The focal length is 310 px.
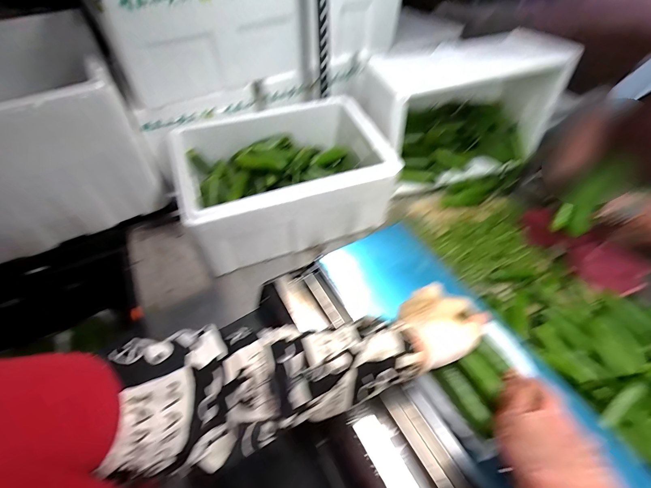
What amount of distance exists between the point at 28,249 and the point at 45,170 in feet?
0.636

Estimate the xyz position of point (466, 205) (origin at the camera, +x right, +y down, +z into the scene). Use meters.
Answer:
(0.382, -0.104, 0.852)

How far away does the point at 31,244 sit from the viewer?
0.715m

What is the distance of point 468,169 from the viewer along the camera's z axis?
86.4 centimetres

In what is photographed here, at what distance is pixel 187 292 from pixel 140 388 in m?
0.531

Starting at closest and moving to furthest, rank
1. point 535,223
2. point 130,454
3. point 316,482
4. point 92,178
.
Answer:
point 130,454 < point 316,482 < point 92,178 < point 535,223

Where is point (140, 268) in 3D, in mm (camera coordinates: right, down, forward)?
(-430, 57, 730)

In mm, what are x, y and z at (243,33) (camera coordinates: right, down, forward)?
(-180, -465, 694)

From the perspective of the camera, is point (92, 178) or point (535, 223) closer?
point (92, 178)

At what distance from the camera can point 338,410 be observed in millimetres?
337

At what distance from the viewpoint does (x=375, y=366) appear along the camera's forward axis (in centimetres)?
32.7

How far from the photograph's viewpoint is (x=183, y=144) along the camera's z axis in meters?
0.743

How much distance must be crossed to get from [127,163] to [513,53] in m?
0.997

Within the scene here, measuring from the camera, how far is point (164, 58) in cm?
73.3

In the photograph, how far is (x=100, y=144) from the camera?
63.5 cm

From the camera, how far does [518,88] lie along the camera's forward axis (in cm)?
83.6

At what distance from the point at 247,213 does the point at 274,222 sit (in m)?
0.067

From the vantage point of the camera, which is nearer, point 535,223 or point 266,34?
point 266,34

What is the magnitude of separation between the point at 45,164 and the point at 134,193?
189 millimetres

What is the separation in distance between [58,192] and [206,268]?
37.9 cm

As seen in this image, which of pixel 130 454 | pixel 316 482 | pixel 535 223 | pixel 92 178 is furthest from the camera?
pixel 535 223

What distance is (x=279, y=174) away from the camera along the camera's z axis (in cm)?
71.3
